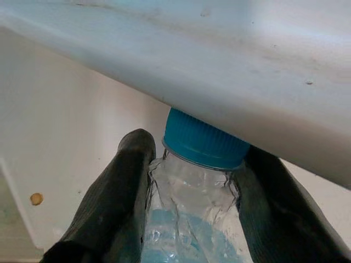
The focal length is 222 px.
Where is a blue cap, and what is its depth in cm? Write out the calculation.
Pixel: (204, 141)
Edges: (165, 128), (241, 163)
Size in pixels = √((241 − 165)² + (163 − 128)²) = 84 px
Real size ≈ 2.8 cm
Depth = focal length × real size ÷ size in pixels = 222 × 2.8 ÷ 84 = 7.4 cm
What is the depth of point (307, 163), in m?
0.08
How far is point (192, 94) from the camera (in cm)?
7.6
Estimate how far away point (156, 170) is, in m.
0.08
